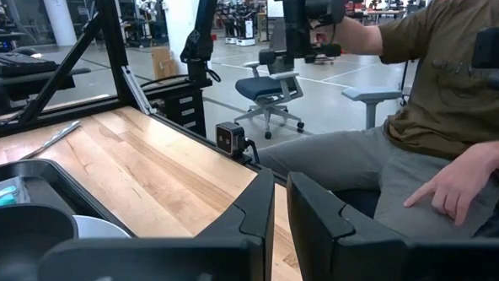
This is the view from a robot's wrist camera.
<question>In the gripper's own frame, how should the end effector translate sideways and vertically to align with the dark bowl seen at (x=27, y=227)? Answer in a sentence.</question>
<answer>You'd move 0.210 m to the left and 0.102 m down.</answer>
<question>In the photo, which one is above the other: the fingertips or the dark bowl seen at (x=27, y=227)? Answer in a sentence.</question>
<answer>The fingertips appear above the dark bowl seen at (x=27, y=227) in the photo.</answer>
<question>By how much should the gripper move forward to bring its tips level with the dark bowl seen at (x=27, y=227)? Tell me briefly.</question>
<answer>0.096 m or so.</answer>
